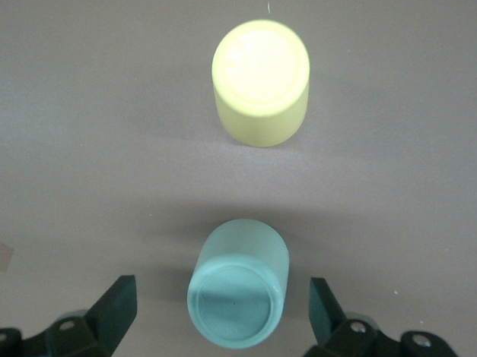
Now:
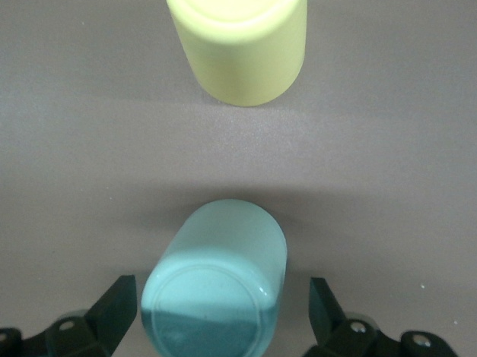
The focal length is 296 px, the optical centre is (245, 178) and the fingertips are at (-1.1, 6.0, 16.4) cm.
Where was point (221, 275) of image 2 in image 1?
[246, 274]
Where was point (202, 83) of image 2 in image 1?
[229, 131]
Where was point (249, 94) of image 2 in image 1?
[264, 141]
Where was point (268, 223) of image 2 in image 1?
[276, 239]
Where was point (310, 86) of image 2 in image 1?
[309, 133]
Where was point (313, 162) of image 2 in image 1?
[311, 192]
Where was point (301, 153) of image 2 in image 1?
[302, 184]
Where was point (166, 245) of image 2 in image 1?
[198, 252]
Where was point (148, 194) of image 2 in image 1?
[180, 212]
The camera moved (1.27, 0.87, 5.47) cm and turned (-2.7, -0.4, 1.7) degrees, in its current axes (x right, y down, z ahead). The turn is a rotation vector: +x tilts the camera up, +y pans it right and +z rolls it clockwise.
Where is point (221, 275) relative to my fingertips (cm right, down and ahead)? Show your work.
Same point in image 1: (246, 274)
Lens distortion: small
With the camera's turn undone = (246, 274) rotated by (2.7, 0.4, -1.7) degrees = (251, 259)
Parallax in x = 251 - 221 = 30 px
Pixels from centre = 251 - 245 = 6 px
Depth = (focal length * move right - pixels from centre * move ahead) / parallax = (296 * 1.27 - 6 * 5.47) / 30 = (375.92 - 32.82) / 30 = 343.1 / 30 = 11.4 cm
Right of the camera = (x - centre x) * depth / focal length = (221 - 245) * 11.4 / 296 = -0.9 cm
Down from the camera = (y - centre y) * depth / focal length = (275 - 178) * 11.4 / 296 = 3.7 cm
From the fingertips = (right, down, depth) - fingertips = (-0.9, 3.7, 11.4) - (-1.1, 6.0, 16.4) = (0.2, -2.3, -5.0) cm
Would closing now pinch that exact spot? no
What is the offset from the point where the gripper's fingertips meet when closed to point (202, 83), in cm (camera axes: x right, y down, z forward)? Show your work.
Same point in image 1: (229, 131)
Lens distortion: small
With the camera's turn undone = (229, 131) rotated by (2.7, 0.4, -1.7) degrees = (229, 117)
Parallax in y = 117 - 83 = 34 px
Pixels from centre = 117 - 178 = -61 px
Depth = (focal length * move down - pixels from centre * move ahead) / parallax = (296 * 0.87 - (-61) * 5.47) / 34 = (257.52 - (-333.67)) / 34 = 591.19 / 34 = 17.4 cm
Right of the camera = (x - centre x) * depth / focal length = (202 - 245) * 17.4 / 296 = -2.5 cm
Down from the camera = (y - centre y) * depth / focal length = (83 - 178) * 17.4 / 296 = -5.6 cm
From the fingertips = (right, down, depth) - fingertips = (-2.5, -5.6, 17.4) - (-1.1, 6.0, 16.4) = (-1.4, -11.6, 1.0) cm
Would closing now pinch that exact spot? no
